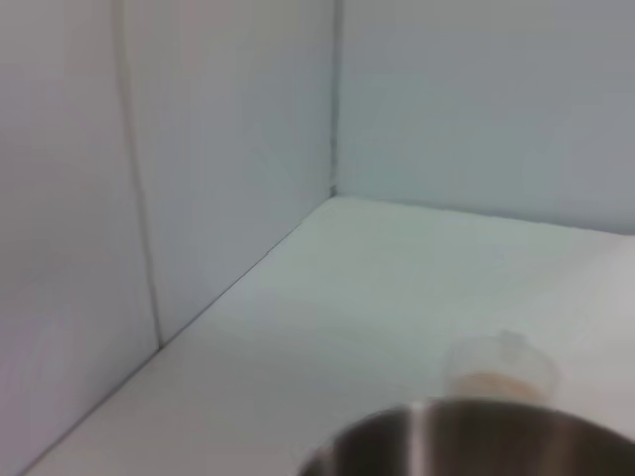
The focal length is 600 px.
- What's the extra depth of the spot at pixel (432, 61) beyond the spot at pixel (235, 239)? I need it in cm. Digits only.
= 10.7
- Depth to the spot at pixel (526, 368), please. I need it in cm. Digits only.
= 51.5
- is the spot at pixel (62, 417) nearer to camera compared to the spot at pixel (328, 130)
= Yes.
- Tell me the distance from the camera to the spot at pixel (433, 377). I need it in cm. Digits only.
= 50.8
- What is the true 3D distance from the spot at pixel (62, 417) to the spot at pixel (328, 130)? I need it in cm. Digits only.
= 50.5
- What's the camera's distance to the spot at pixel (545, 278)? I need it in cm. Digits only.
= 64.8
